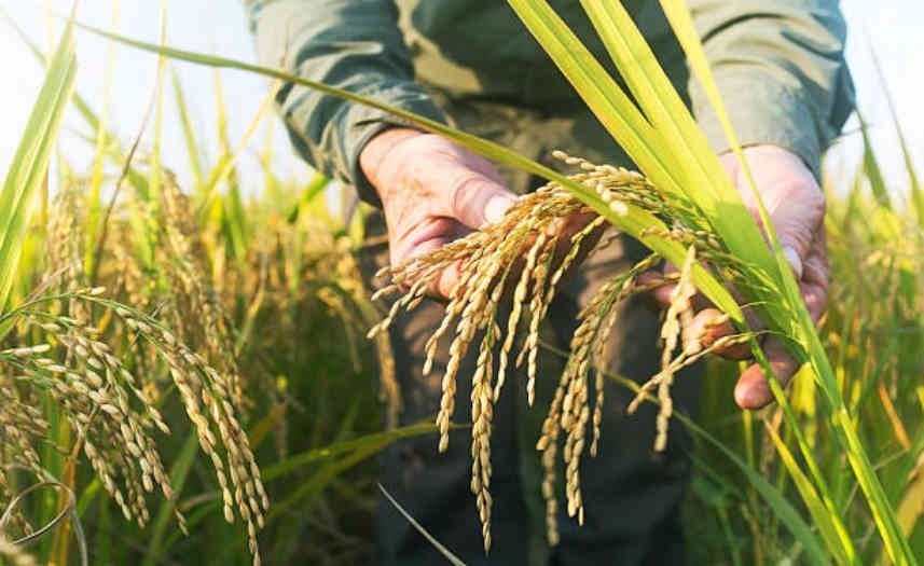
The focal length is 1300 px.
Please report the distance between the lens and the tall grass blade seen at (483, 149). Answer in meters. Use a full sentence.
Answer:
From where the picture was taken, the tall grass blade seen at (483, 149) is about 0.51 m away.
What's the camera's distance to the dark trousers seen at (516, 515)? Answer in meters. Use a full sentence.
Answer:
Seen from the camera, the dark trousers seen at (516, 515) lies at a depth of 1.07 m.
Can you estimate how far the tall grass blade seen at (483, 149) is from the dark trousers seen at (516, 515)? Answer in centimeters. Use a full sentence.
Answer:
From the dark trousers seen at (516, 515) to the tall grass blade seen at (483, 149) it is 61 cm.
